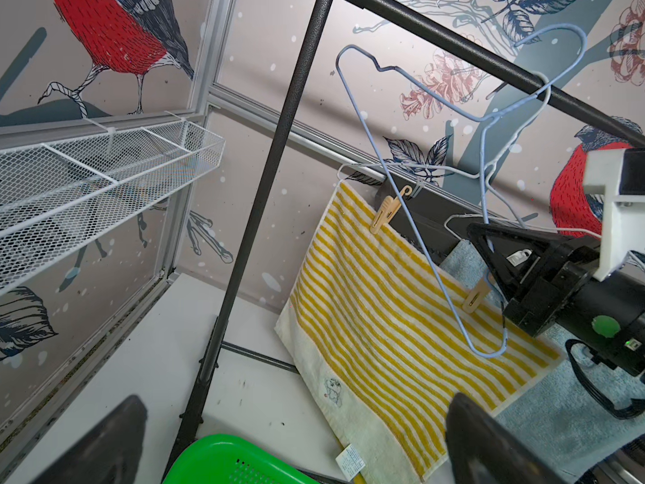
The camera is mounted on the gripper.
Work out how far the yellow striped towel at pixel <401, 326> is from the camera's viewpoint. ~43.3 cm
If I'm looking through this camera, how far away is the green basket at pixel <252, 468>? ~39.5 cm
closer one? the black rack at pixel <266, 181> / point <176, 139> the black rack at pixel <266, 181>
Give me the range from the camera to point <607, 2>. ~56.0 cm
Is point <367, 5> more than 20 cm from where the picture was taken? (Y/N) Y
